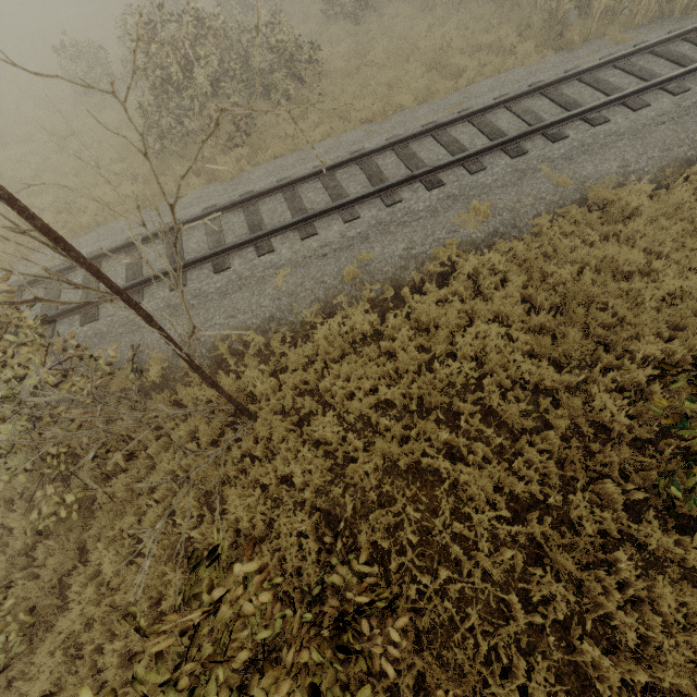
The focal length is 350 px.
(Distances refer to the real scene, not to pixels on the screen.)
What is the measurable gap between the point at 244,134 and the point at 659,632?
13824 mm

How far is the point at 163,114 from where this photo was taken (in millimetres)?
10367

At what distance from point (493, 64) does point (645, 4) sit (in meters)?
4.29

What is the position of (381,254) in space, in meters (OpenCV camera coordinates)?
(0.71, -2.00, 7.40)

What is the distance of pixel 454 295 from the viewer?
7.15 metres

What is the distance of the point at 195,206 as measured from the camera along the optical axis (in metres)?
9.42

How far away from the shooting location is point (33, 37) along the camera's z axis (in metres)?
22.3

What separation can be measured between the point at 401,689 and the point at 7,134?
23416mm

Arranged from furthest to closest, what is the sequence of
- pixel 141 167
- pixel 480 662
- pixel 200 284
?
pixel 141 167, pixel 200 284, pixel 480 662

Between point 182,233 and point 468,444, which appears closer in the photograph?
point 468,444

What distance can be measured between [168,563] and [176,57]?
11.6 meters

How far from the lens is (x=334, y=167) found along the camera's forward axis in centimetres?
883

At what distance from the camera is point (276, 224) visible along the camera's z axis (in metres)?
8.26

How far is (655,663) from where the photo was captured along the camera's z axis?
3.91 meters

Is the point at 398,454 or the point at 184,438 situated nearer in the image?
the point at 398,454

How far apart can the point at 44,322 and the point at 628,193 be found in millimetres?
11274

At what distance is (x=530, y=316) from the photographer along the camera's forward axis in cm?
654

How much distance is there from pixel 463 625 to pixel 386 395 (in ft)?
10.3

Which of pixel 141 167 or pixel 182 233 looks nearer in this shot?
pixel 182 233

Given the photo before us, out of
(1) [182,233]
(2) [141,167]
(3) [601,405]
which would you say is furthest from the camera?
(2) [141,167]

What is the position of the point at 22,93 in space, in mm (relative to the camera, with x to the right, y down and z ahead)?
(-15969, -12504, 17062)

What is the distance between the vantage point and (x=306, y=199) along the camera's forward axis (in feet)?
28.0

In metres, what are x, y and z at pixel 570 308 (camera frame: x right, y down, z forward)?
(3.91, -0.70, 6.14)
